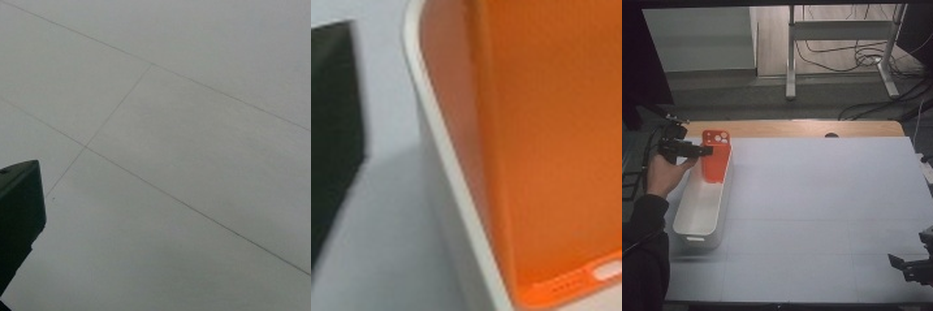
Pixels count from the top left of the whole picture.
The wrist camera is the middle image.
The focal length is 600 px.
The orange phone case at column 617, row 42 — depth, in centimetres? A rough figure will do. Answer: 14 centimetres
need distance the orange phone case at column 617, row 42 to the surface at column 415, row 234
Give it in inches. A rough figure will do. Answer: 4 inches
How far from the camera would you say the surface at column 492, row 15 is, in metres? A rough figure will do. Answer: 0.13 metres
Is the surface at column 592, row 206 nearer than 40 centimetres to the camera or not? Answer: Yep
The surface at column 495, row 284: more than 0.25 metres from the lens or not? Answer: Nope
